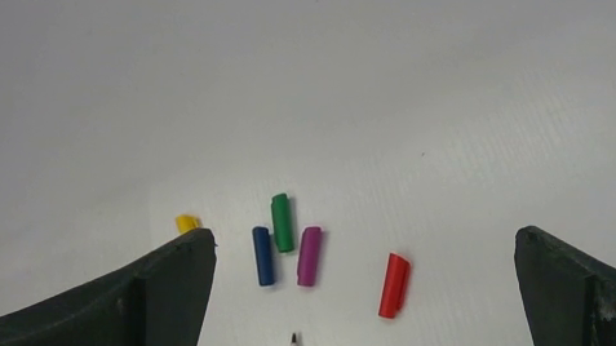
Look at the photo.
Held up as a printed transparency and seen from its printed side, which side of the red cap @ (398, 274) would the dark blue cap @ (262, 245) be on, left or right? left
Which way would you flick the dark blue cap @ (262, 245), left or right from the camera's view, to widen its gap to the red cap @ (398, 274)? left
